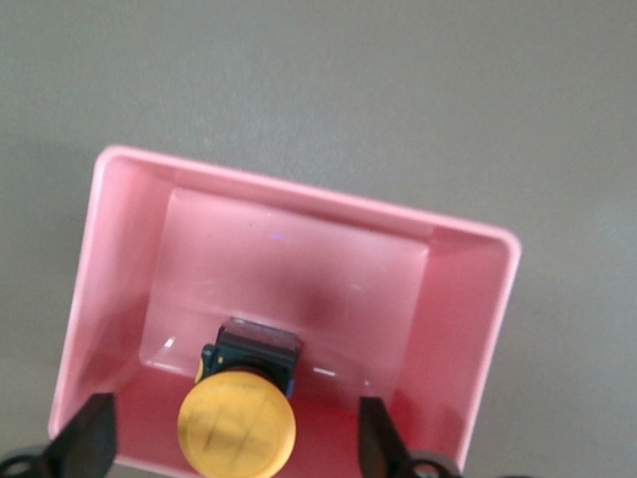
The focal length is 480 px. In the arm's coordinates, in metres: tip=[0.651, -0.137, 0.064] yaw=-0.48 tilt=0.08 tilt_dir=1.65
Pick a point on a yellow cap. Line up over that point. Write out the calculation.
Yellow cap: at (235, 423)
Where the gripper would land: (240, 413)
Error right in the image ≈ -0.001 m
Error up in the image ≈ 0.002 m
Image right, in the arm's axes = (cos(yaw), sin(yaw)) = (cos(-0.48), sin(-0.48)) = (0.887, -0.462)
Image up, in the arm's axes = (-sin(yaw), cos(yaw)) = (0.462, 0.887)
Move = error right · image right + error up · image up = -0.001 · (0.887, -0.462) + 0.002 · (0.462, 0.887) = (0.000, 0.002) m
Target = tip + move = (0.651, -0.137) + (0.000, 0.002) = (0.651, -0.135) m
Length of the move = √(0.000² + 0.002²) = 0.002 m
Lined up already (within 0.02 m)? 0.002 < 0.02, so yes
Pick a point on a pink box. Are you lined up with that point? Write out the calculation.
Pink box: at (393, 294)
Where the gripper would land: (240, 413)
Error right in the image ≈ 0.066 m
Error up in the image ≈ 0.031 m
Image right, in the arm's axes = (cos(yaw), sin(yaw)) = (cos(-0.48), sin(-0.48)) = (0.887, -0.462)
Image up, in the arm's axes = (-sin(yaw), cos(yaw)) = (0.462, 0.887)
Move = error right · image right + error up · image up = 0.066 · (0.887, -0.462) + 0.031 · (0.462, 0.887) = (0.073, -0.003) m
Target = tip + move = (0.651, -0.137) + (0.073, -0.003) = (0.724, -0.140) m
Length of the move = √(0.073² + (-0.003)²) = 0.073 m
Lined up (within 0.02 m)? 0.073 ≥ 0.02, so no
